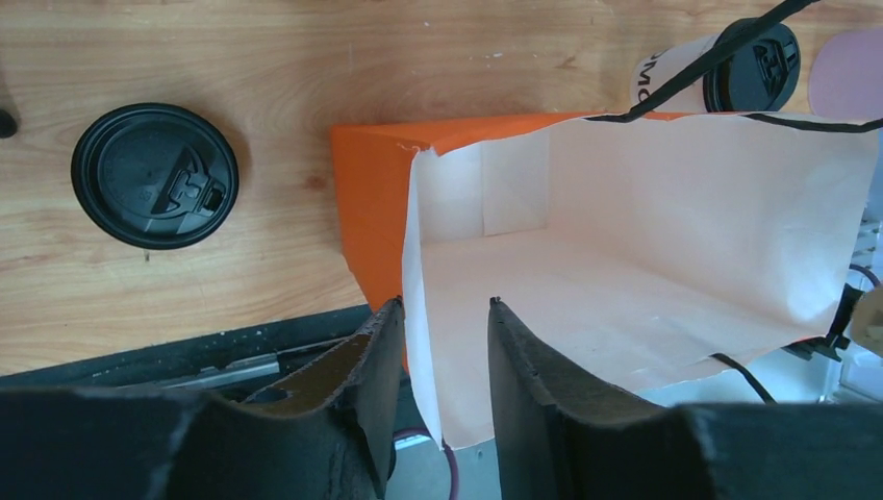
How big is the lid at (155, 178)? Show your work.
Actual span ≈ 9.5 cm
Edges: (155, 103), (155, 248)
Span in the image = 248 - 103 = 145 px
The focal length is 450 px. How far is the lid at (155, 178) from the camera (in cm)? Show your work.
Distance from the camera = focal length * actual span / span in the image = 450 * 9.5 / 145 = 29.5 cm
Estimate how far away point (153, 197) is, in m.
0.296
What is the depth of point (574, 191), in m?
0.418
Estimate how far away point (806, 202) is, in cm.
22.5
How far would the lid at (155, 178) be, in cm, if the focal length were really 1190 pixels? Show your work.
Distance from the camera = focal length * actual span / span in the image = 1190 * 9.5 / 145 = 78.0 cm
